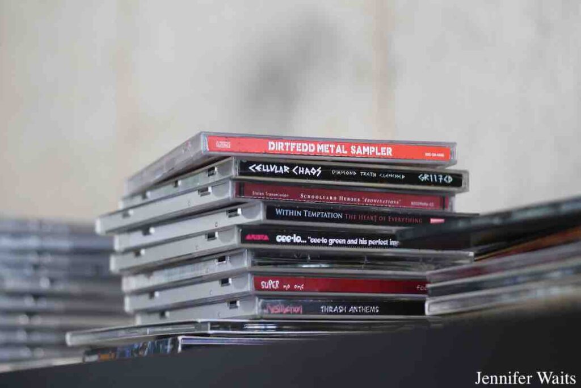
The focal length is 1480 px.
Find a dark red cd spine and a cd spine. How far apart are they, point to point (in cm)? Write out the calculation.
Dark red cd spine: pixel (340, 196), depth ≈ 72.3 cm
Cd spine: pixel (329, 148), depth ≈ 71.5 cm
Difference across the image ≈ 2.4 cm
Depth difference = 72.3 − 71.5 = 0.8 cm
Total distance = √(difference across the image² + depth difference²) = √(2.4² + 0.8²) = 2.5 cm
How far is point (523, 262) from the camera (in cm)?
56.1
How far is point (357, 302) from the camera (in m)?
0.72
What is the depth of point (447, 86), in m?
0.95
